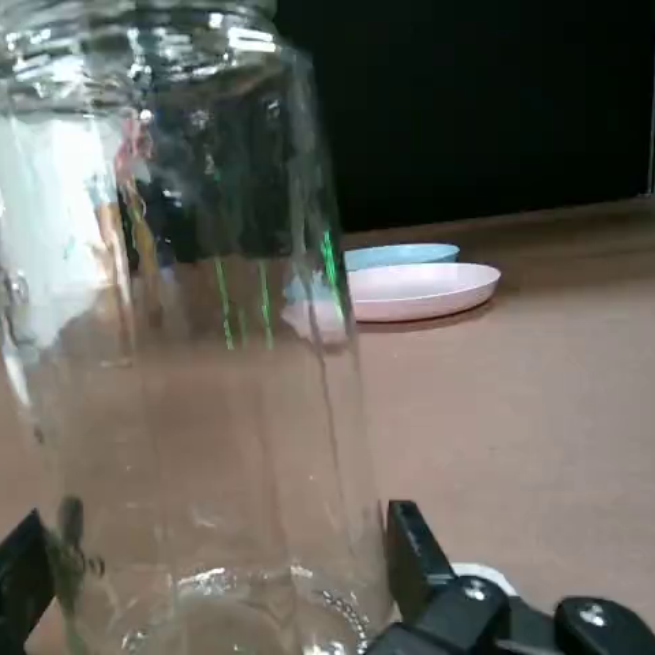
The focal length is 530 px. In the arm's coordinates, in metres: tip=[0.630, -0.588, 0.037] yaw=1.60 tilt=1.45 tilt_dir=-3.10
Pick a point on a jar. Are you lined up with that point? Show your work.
Jar: pixel (150, 169)
Where the gripper would land if lowered vertically: (251, 609)
Offset right in the image ≈ 0.002 m
Offset up in the image ≈ -0.036 m (measured parallel to the ground, though from here the point appears above the landing spot)
Image right, in the arm's axes = (cos(yaw), sin(yaw)) = (cos(1.60), sin(1.60)) = (-0.029, 1.000)
Image up, in the arm's axes = (-sin(yaw), cos(yaw)) = (-1.000, -0.029)
Move = offset right × image right + offset up × image up = 0.002 × (-0.029, 1.000) + (-0.036) × (-1.000, -0.029) = (0.036, 0.003) m
Target = tip + move = (0.630, -0.588) + (0.036, 0.003) = (0.666, -0.585) m
Length of the move = √(0.036² + 0.003²) = 0.036 m
Lined up (within 0.02 m)? 0.036 ≥ 0.02, so no
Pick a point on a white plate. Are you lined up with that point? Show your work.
White plate: pixel (429, 283)
Where the gripper would land if lowered vertically: (251, 609)
Offset right in the image ≈ 0.175 m
Offset up in the image ≈ 0.407 m
Image right, in the arm's axes = (cos(yaw), sin(yaw)) = (cos(1.60), sin(1.60)) = (-0.029, 1.000)
Image up, in the arm's axes = (-sin(yaw), cos(yaw)) = (-1.000, -0.029)
Move = offset right × image right + offset up × image up = 0.175 × (-0.029, 1.000) + 0.407 × (-1.000, -0.029) = (-0.412, 0.163) m
Target = tip + move = (0.630, -0.588) + (-0.412, 0.163) = (0.218, -0.425) m
Length of the move = √((-0.412)² + 0.163²) = 0.443 m
Lined up (within 0.02 m)? 0.443 ≥ 0.02, so no
